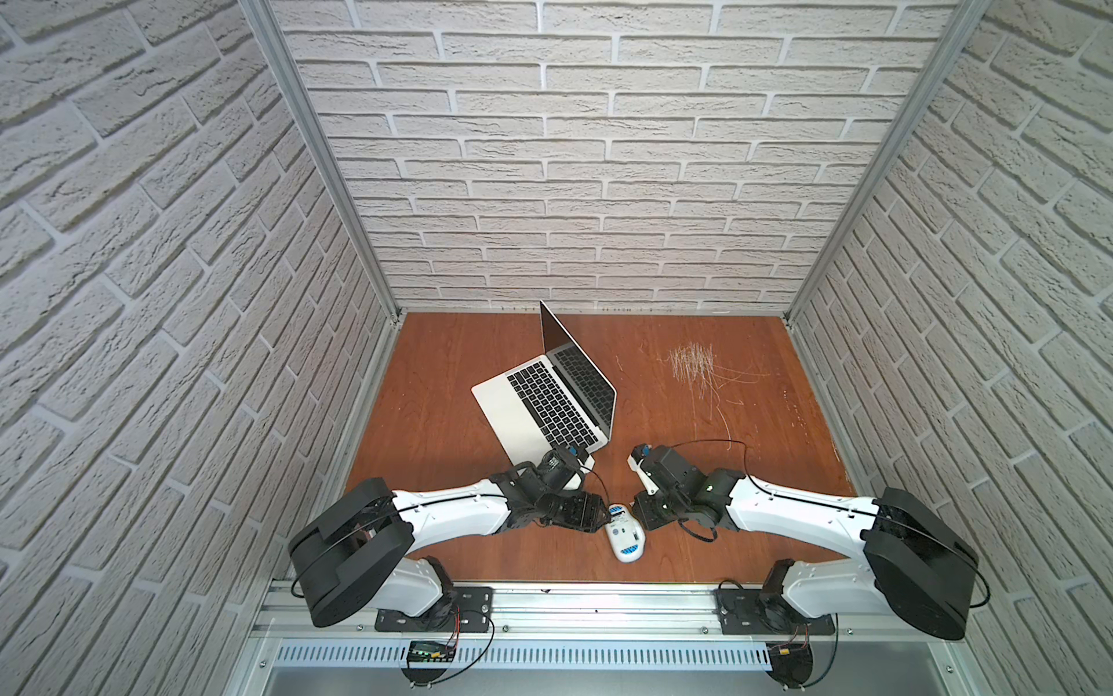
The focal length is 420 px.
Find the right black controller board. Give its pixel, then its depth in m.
(789, 661), 0.725 m
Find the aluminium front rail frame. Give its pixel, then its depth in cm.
(417, 641), 73.3 cm
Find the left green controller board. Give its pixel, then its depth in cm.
(420, 652), 73.7 cm
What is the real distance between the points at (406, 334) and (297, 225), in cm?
41.9
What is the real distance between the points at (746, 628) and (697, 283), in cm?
82.0
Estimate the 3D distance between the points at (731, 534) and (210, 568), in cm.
89.9
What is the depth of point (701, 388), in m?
1.069
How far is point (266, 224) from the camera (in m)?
0.744
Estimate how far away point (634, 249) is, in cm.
111.2
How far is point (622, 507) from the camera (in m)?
0.849
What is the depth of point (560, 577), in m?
0.793
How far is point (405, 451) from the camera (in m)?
0.955
